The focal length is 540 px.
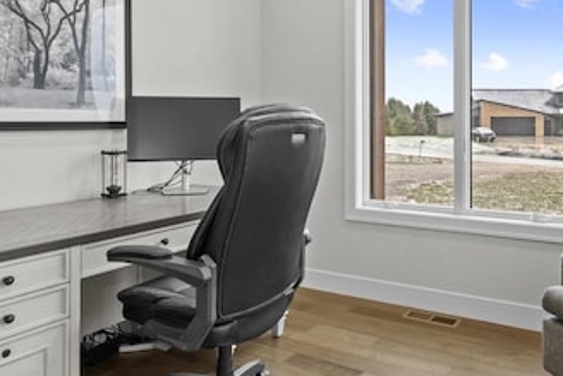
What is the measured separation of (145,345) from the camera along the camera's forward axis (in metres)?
3.09

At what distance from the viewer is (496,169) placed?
3.30 m

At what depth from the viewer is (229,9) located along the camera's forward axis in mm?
3762

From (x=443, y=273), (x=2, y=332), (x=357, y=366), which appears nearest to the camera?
(x=2, y=332)

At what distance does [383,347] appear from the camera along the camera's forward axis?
2967 mm

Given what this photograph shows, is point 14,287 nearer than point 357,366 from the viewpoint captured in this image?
Yes

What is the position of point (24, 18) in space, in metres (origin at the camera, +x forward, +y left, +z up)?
(2.60, 1.20, 0.81)

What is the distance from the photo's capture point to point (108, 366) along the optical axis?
291cm

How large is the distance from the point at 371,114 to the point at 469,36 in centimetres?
89

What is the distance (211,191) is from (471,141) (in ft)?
5.46

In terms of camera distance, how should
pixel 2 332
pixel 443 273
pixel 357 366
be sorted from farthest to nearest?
1. pixel 443 273
2. pixel 357 366
3. pixel 2 332

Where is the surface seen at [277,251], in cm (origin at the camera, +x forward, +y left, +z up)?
(199, 1, -22)

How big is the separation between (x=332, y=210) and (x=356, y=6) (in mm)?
1464

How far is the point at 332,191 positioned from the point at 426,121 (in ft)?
2.78

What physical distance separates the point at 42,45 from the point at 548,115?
2.81 m

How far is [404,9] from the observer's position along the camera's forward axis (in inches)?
140

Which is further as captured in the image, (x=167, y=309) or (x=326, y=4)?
(x=326, y=4)

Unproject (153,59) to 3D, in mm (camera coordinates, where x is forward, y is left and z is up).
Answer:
(3262, 760, 785)

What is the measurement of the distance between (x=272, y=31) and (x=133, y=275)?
2005 mm

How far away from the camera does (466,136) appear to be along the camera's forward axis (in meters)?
3.36

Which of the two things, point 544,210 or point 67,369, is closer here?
point 67,369

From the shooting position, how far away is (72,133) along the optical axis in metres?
2.87

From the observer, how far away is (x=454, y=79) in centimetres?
334
